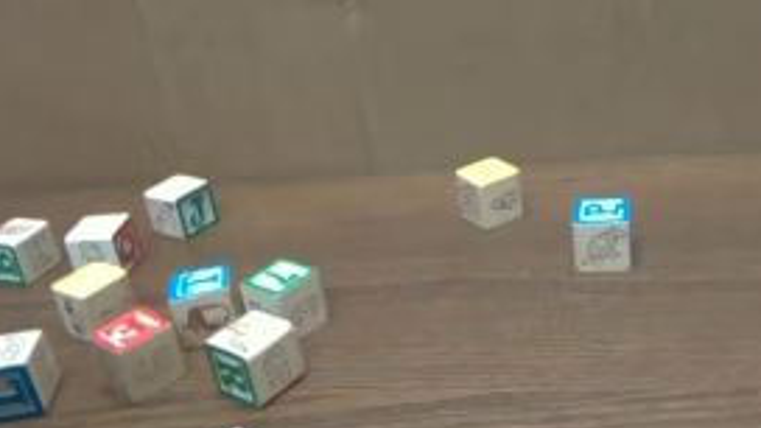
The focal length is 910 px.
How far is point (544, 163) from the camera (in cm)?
62.8
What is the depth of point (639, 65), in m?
0.596
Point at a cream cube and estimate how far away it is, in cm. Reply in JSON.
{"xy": [93, 292], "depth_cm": 47.2}
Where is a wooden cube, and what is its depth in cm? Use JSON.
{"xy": [15, 373], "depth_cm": 42.0}
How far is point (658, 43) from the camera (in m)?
0.588
